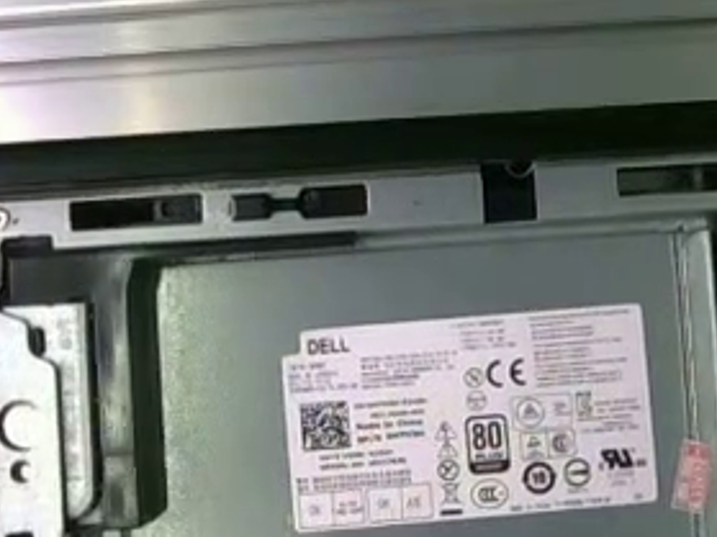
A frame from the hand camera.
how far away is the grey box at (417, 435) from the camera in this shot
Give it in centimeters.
Approximately 21.4 centimeters
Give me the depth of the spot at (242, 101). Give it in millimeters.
Approximately 383 millimeters
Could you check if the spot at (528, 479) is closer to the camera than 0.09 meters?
No
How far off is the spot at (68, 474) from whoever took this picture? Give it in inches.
Approximately 8.0 inches
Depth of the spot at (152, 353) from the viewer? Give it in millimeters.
Approximately 215 millimeters
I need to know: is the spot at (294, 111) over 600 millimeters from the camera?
No
